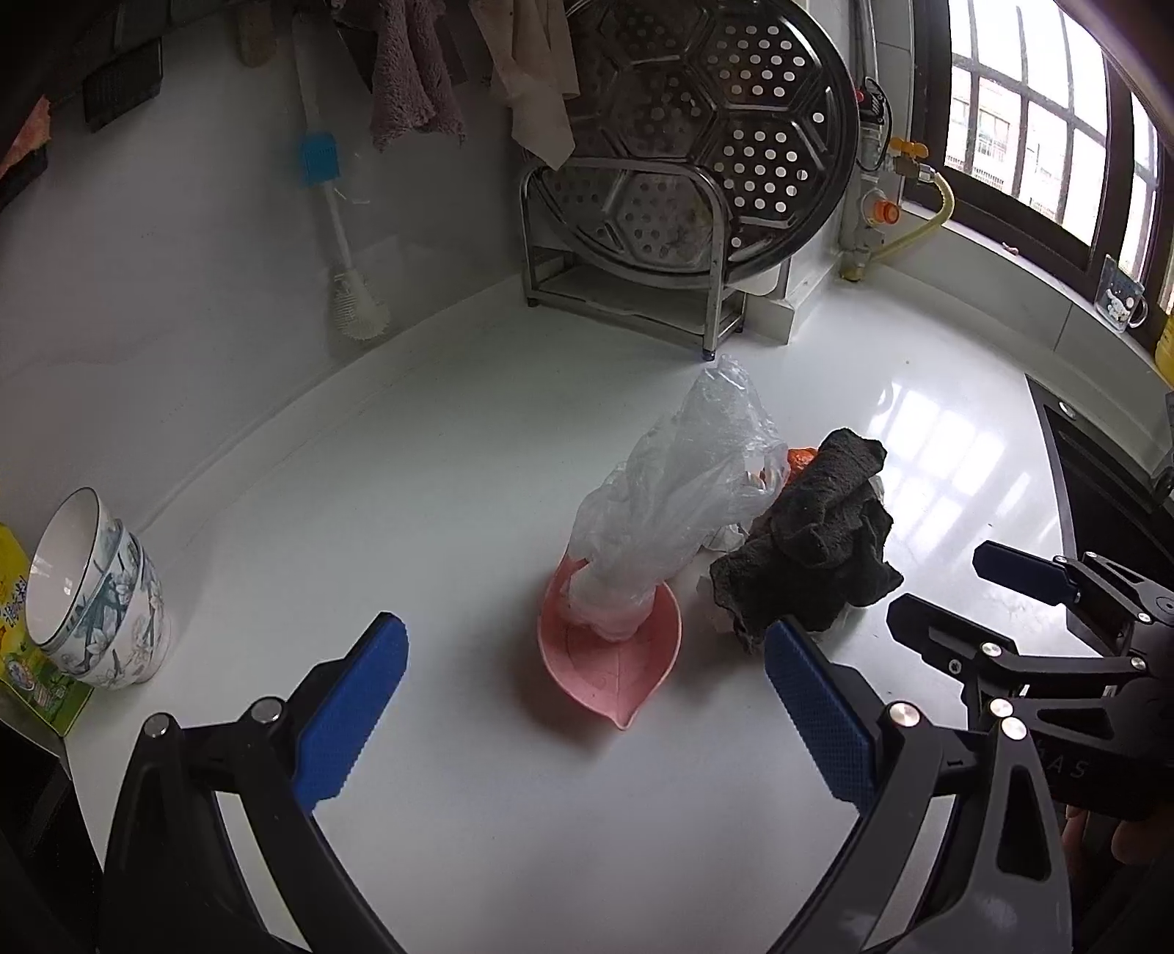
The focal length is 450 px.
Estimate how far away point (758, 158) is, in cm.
24.6
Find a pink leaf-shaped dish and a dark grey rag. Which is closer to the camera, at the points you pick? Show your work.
Pink leaf-shaped dish: pixel (610, 661), depth ≈ 20.1 cm
Dark grey rag: pixel (815, 544), depth ≈ 17.5 cm
Comparison: 17.5 < 20.1
Answer: dark grey rag
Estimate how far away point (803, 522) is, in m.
0.187
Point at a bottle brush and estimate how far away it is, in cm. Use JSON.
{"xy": [345, 243], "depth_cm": 27.5}
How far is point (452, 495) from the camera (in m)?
0.280
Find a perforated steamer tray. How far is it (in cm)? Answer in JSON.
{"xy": [698, 147], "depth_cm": 26.6}
